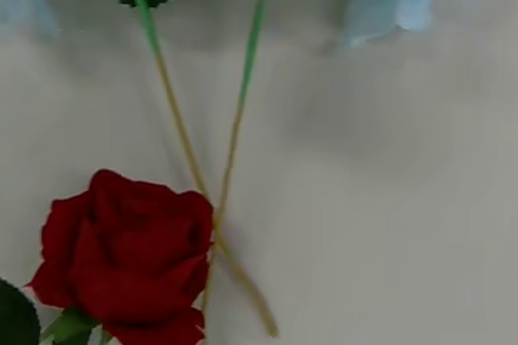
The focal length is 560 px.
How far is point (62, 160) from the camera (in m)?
0.312
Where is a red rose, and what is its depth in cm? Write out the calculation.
Position in the image: (141, 263)
Edges: (41, 239), (205, 280)
Size in pixels = √((205 − 41)² + (280 − 239)²) = 169 px
Physical size ≈ 8.0 cm
Distance = focal length × physical size ÷ size in pixels = 560 × 8.0 ÷ 169 = 26.5 cm
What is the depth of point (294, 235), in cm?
28.7
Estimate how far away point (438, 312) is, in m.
0.273
